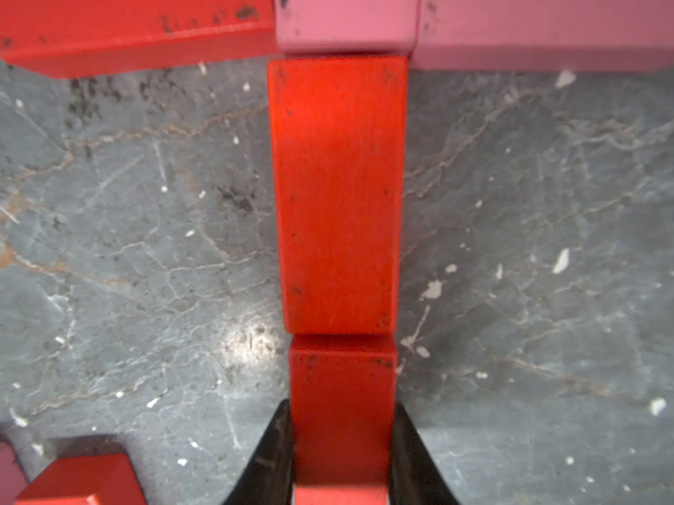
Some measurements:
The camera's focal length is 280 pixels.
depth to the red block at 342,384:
3.1 inches
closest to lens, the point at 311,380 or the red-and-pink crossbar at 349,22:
the red-and-pink crossbar at 349,22
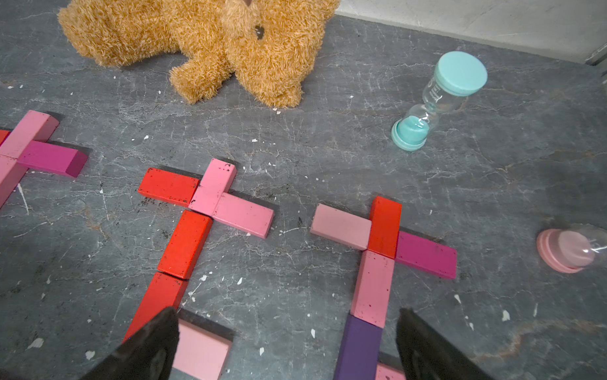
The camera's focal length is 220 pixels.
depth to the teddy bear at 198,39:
10.6 inches
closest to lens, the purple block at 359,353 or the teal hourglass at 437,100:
the purple block
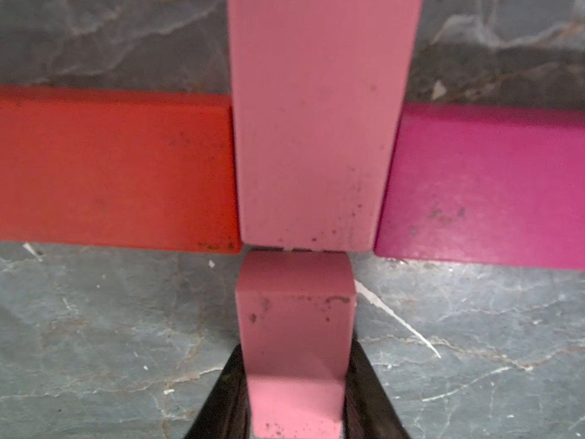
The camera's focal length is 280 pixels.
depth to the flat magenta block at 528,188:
2.0 inches
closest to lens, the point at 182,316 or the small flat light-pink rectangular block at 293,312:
the small flat light-pink rectangular block at 293,312
